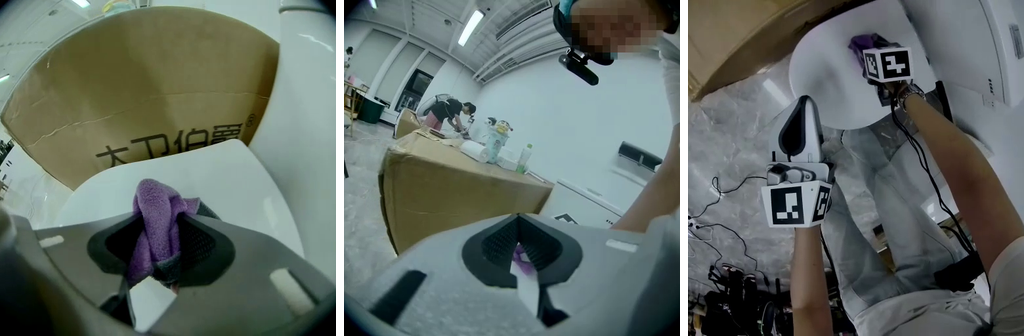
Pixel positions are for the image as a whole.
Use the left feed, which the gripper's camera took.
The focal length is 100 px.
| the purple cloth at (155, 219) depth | 9.2 centimetres |
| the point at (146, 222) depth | 9.2 centimetres |
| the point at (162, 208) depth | 9.6 centimetres |
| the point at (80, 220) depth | 14.0 centimetres |
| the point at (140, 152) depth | 21.0 centimetres |
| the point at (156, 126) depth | 17.2 centimetres |
